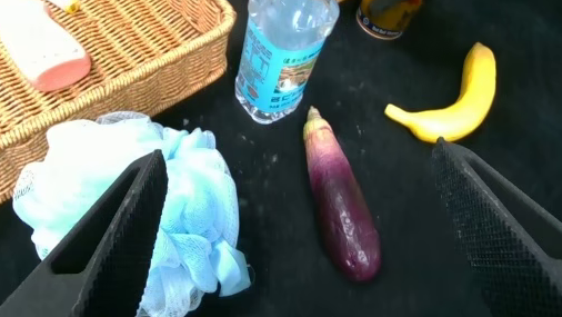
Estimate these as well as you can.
Relative to the camera, the spot at (333, 290) sits at a depth of 29.4 centimetres.
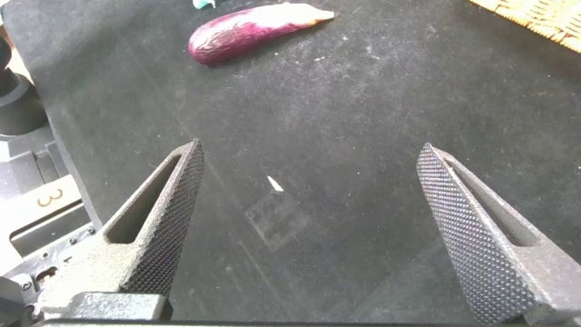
Relative to the camera, the spot at (257, 43) sits at a depth of 34.5 centimetres.
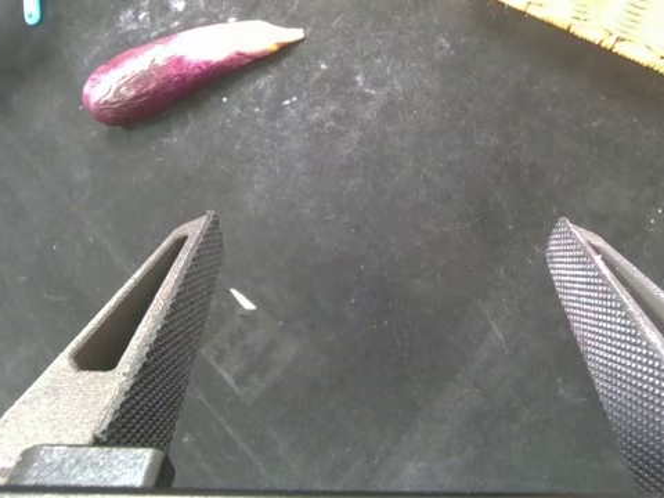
Relative to the camera, the spot at (285, 32) sits at a depth of 34.3 centimetres.
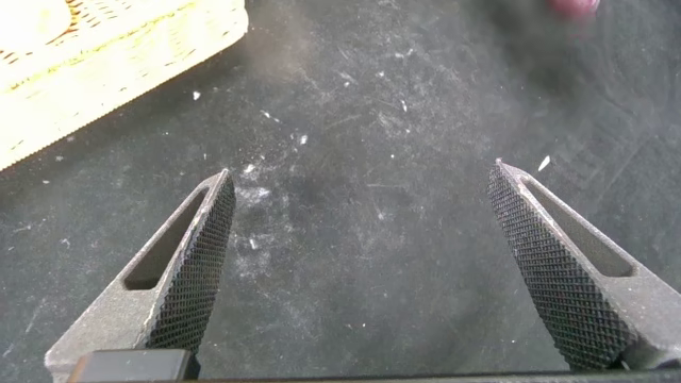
Relative to the camera, the spot at (69, 306) sits at a depth of 20.6 centimetres.
